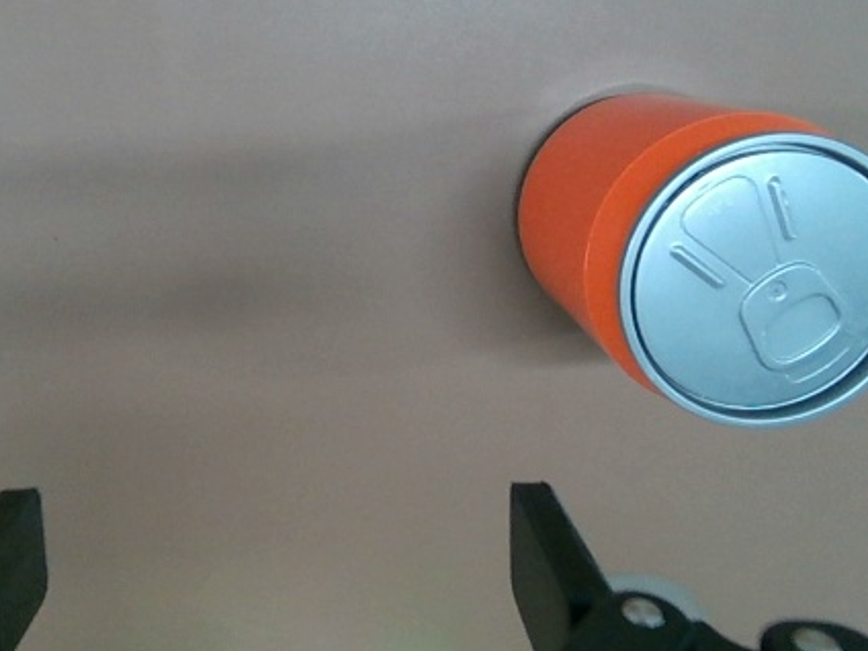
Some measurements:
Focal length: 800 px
**Which way is the orange can from the hand, and how far along each of the hand's axes?**
Right by 9.1 inches / up by 0.2 inches / forward by 10.2 inches

